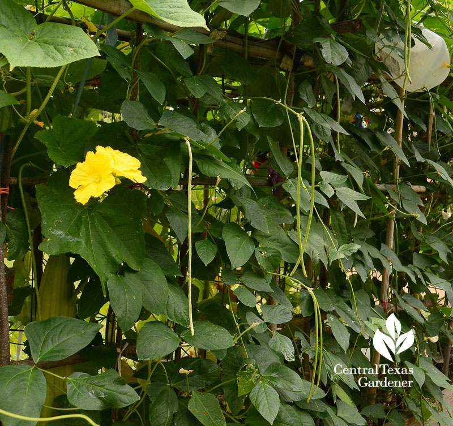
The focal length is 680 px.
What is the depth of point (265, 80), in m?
1.48
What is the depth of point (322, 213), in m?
1.61
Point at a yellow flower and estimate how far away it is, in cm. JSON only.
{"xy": [92, 177], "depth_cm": 101.8}
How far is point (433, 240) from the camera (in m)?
1.91
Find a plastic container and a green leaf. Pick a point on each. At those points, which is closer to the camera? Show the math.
Plastic container: at (420, 61), depth ≈ 166.7 cm
Green leaf: at (93, 225), depth ≈ 111.9 cm
Compare the depths: 111.9 < 166.7
Closer to the camera: green leaf
